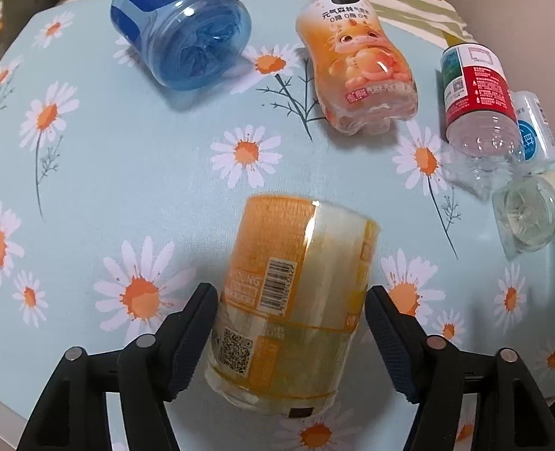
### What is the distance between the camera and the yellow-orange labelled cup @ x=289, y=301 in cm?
I'd say 8.0 cm.

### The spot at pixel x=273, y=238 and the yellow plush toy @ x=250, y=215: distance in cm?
I don't see the yellow plush toy anywhere in the frame.

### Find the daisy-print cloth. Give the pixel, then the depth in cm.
x=119, y=179, 13.8 cm

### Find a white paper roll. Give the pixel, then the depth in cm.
I can't find the white paper roll in this picture.

